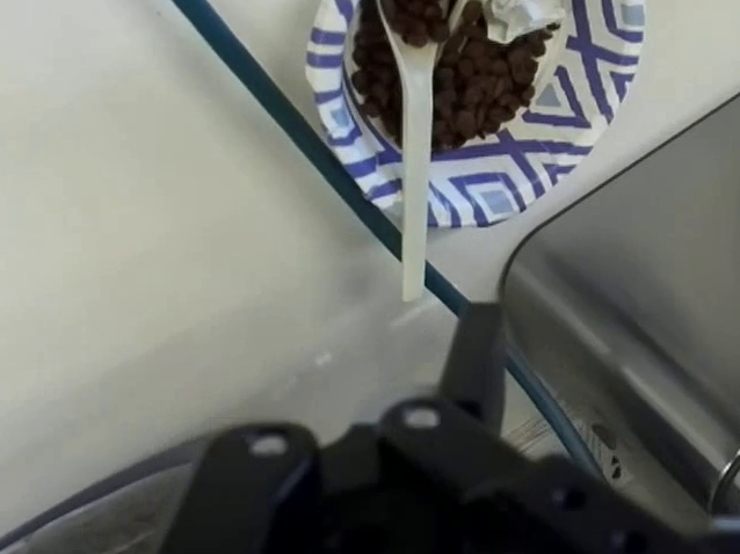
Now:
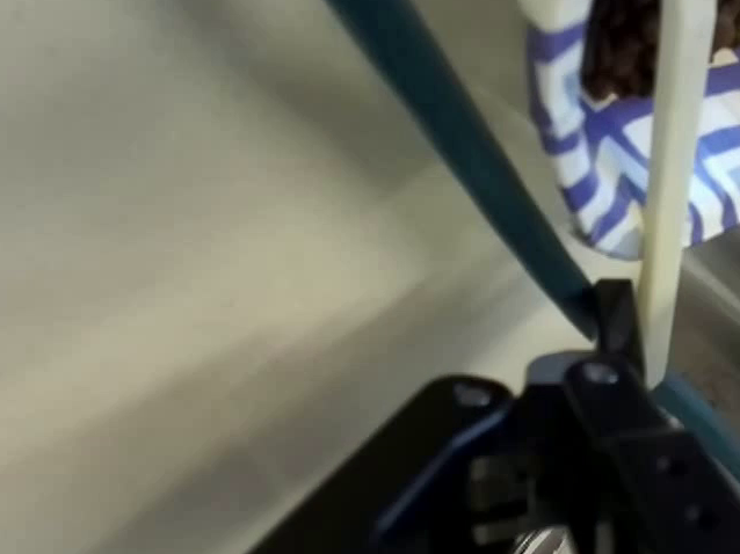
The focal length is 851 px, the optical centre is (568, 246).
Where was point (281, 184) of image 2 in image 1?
[242, 176]
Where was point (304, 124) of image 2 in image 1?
[251, 150]
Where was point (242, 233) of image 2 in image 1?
[225, 197]
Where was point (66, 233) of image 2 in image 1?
[152, 181]
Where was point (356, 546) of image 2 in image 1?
on the gripper
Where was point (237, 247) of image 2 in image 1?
[223, 203]
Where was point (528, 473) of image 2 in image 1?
on the gripper
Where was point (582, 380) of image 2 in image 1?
on the gripper
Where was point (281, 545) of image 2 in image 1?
on the gripper
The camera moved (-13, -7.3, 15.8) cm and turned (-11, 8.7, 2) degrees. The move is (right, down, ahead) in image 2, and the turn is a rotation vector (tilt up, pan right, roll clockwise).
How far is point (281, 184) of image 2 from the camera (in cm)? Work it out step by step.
Match in image 1: (242, 176)
Lens distortion: small
With the camera's turn undone = (242, 176) rotated by (11, -8.7, -2) degrees = (62, 10)
Parallax in x = 62 - 281 = -219 px
Pixels from centre = 62 - 568 = -506 px
Depth = (focal length * move right - pixels from centre * move ahead) / parallax = (851 * (-13) - (-506) * 15.8) / (-219) = (-11063 - (-7994.8)) / (-219) = -3068.2 / (-219) = 14.0 cm
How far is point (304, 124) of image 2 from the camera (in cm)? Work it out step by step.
Match in image 1: (251, 150)
Lens distortion: small
With the camera's turn undone = (251, 150) rotated by (11, -8.7, -2) degrees = (69, -20)
Parallax in x = 69 - 304 = -235 px
Pixels from centre = 69 - 568 = -499 px
Depth = (focal length * move right - pixels from centre * move ahead) / parallax = (851 * (-13) - (-499) * 15.8) / (-235) = (-11063 - (-7884.2)) / (-235) = -3178.8 / (-235) = 13.5 cm
